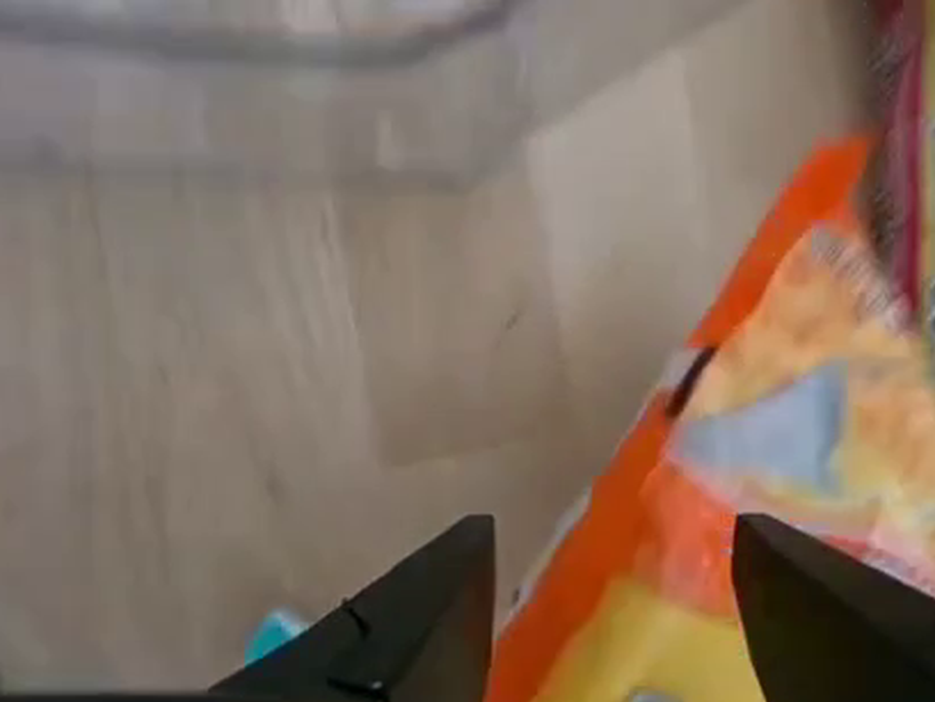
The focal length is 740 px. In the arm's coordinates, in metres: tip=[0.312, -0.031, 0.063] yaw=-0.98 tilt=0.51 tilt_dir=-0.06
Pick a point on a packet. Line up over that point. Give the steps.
Packet: pixel (789, 431)
Spot straight below the gripper: (580, 531)
Offset right in the image ≈ 0.040 m
Offset up in the image ≈ 0.017 m
Image right, in the arm's axes = (cos(yaw), sin(yaw)) = (cos(-0.98), sin(-0.98)) = (0.557, -0.830)
Image up, in the arm's axes = (-sin(yaw), cos(yaw)) = (0.830, 0.557)
Move = offset right × image right + offset up × image up = 0.040 × (0.557, -0.830) + 0.017 × (0.830, 0.557) = (0.036, -0.024) m
Goal = tip + move = (0.312, -0.031) + (0.036, -0.024) = (0.348, -0.055) m
Length of the move = √(0.036² + (-0.024)²) = 0.043 m
Already lined up (within 0.02 m)? 0.043 ≥ 0.02, so no
